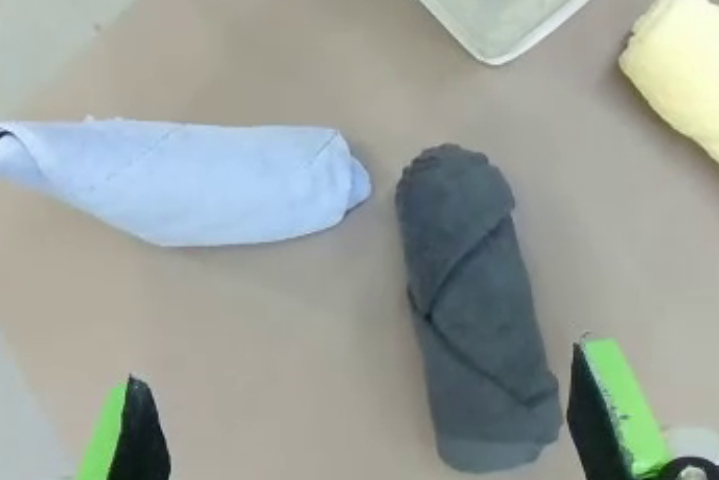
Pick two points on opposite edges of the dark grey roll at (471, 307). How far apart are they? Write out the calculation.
Physical span: about 7.7 cm
Edges: (415, 319), (532, 296)
Apparent span = sqrt((532 - 415)^2 + (319 - 296)^2) = 119 px
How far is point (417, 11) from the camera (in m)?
0.554
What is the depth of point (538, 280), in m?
0.509
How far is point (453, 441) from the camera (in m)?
0.451
